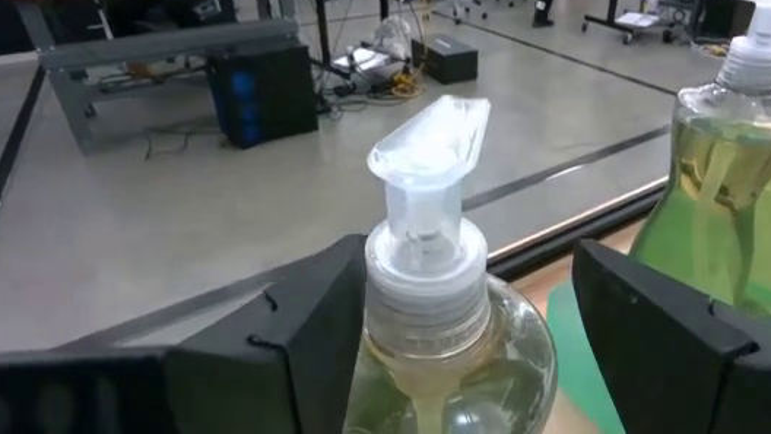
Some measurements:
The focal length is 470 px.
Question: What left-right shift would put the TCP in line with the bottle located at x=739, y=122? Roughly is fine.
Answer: Something like 14 centimeters to the right.

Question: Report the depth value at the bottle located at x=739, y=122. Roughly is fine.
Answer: It's about 24 centimeters away.

